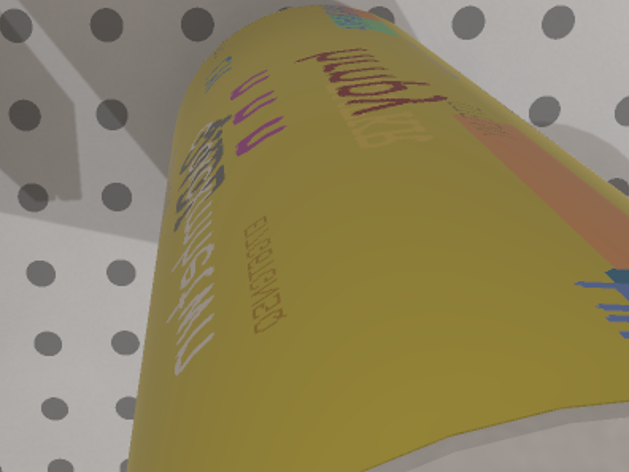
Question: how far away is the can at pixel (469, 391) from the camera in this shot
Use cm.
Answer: 3.8

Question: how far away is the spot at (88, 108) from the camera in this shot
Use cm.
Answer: 15.7

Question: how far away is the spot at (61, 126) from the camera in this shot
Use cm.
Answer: 15.7

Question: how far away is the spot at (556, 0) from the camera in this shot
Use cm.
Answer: 16.0

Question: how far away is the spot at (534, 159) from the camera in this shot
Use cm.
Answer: 6.9

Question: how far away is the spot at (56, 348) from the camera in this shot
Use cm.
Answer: 17.5

